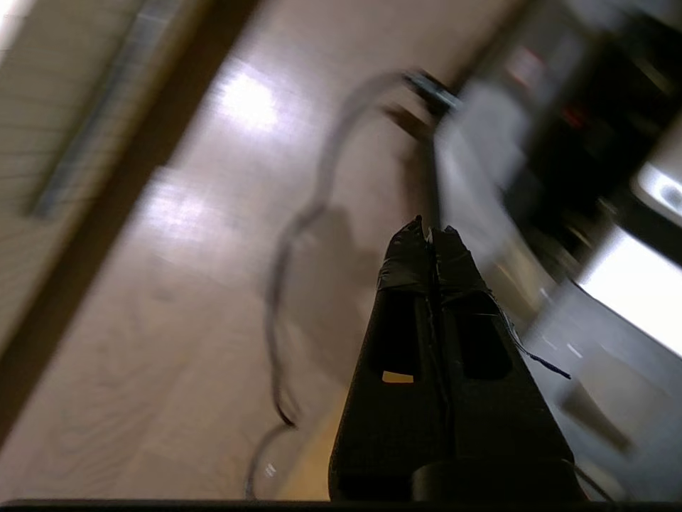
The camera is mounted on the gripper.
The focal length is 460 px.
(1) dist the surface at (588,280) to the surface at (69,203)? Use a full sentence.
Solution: The Euclidean distance from the surface at (588,280) to the surface at (69,203) measures 0.550 meters.
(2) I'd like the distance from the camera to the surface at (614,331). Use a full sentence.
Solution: The surface at (614,331) lies at roughly 0.313 meters from the camera.
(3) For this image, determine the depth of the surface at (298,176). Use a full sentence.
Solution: The surface at (298,176) sits 0.714 meters from the camera.
